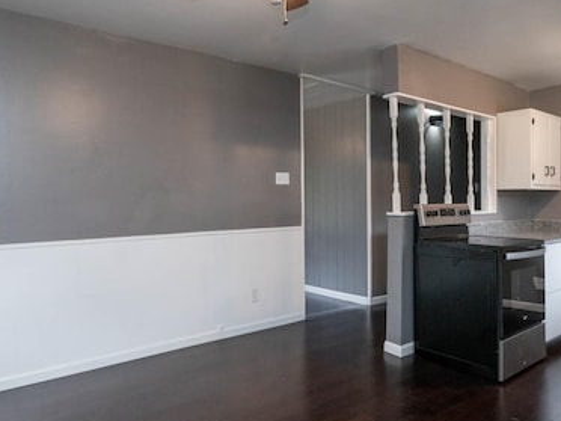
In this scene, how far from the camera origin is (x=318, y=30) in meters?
3.37

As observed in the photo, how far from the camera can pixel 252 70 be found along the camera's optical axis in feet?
13.7

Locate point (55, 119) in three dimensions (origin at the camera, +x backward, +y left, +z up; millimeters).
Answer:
(-2909, 1533, 614)

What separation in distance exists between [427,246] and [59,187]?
2.72m

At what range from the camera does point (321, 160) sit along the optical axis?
597 cm

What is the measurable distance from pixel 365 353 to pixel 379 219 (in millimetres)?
2259

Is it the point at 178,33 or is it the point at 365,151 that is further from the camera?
the point at 365,151

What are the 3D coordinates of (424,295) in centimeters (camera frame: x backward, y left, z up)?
(-358, -107, -66)

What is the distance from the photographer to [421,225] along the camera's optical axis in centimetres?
365

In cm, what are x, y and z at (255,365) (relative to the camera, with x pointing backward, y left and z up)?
(-325, 19, -115)

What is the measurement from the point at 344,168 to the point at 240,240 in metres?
2.16

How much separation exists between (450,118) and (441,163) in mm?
751

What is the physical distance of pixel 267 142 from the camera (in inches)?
169

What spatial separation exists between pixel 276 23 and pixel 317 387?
8.08 ft

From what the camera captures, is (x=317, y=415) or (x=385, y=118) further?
(x=385, y=118)

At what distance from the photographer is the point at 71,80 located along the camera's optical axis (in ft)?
9.87

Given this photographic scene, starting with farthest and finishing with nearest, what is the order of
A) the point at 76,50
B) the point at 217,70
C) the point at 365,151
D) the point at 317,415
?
the point at 365,151 > the point at 217,70 > the point at 76,50 > the point at 317,415

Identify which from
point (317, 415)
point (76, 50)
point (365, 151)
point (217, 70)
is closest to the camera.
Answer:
point (317, 415)

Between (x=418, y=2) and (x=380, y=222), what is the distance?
3024 millimetres

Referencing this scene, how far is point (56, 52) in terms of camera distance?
2.94 metres

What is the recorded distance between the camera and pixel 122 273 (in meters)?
3.23

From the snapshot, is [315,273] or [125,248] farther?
[315,273]

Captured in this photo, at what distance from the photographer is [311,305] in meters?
5.27
